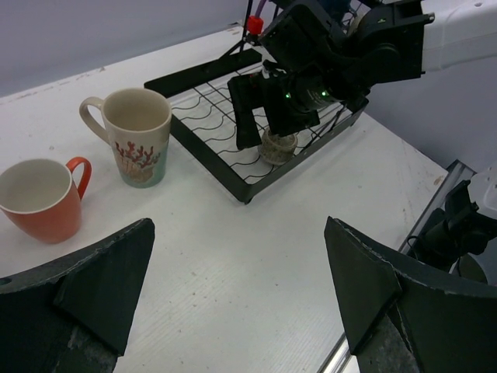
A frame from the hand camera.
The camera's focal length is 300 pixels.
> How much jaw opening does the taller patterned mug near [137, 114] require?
10cm
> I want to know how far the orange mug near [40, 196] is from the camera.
40cm
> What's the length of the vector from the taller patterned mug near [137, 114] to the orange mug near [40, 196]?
17cm
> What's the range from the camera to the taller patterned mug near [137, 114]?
46cm
